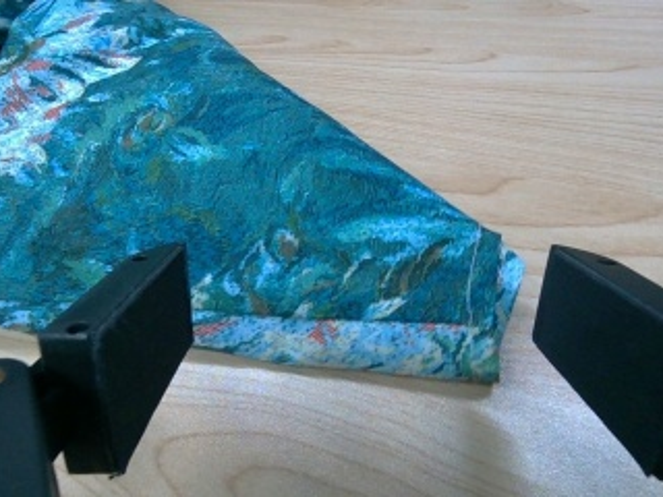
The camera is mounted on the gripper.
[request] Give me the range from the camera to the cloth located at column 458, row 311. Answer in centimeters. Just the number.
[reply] 11.5
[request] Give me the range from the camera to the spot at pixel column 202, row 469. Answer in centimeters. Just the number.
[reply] 11.2
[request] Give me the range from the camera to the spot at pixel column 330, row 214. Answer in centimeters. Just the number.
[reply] 13.4
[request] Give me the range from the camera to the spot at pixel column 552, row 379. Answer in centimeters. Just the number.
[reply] 12.2
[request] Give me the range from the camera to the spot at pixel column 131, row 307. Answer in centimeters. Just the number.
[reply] 6.9
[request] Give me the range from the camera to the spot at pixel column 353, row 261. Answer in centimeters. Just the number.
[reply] 12.8
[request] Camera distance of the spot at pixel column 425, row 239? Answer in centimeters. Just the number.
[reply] 12.6
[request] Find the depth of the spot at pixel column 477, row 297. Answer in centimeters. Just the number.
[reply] 11.0
